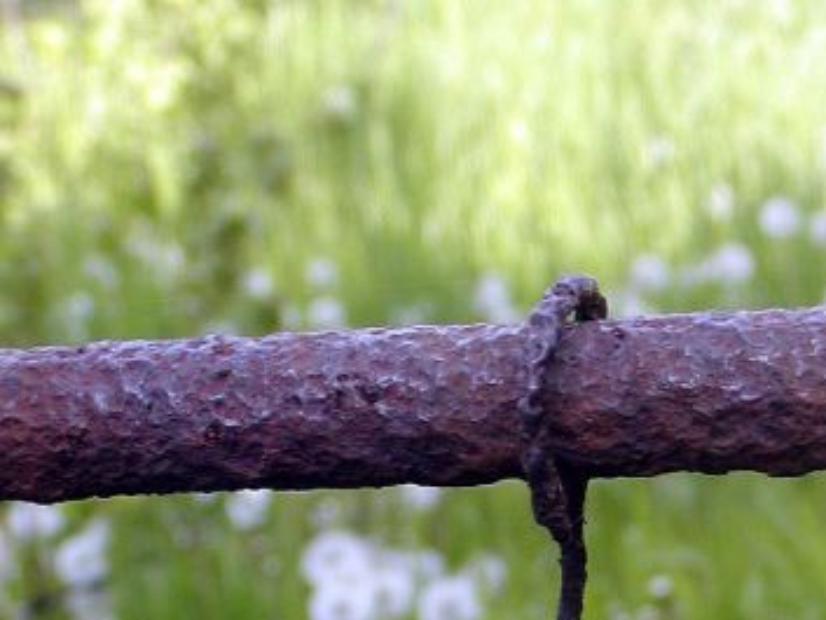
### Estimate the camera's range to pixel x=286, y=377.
about 88.5 centimeters

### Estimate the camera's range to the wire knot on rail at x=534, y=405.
about 86.9 centimeters

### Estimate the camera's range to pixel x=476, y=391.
about 88.2 centimeters

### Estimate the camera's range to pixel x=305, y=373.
about 88.4 centimeters

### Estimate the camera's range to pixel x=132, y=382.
about 89.0 centimeters

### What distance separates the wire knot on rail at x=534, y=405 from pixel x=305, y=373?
about 5.9 centimeters

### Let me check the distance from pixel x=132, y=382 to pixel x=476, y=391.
about 8.5 centimeters

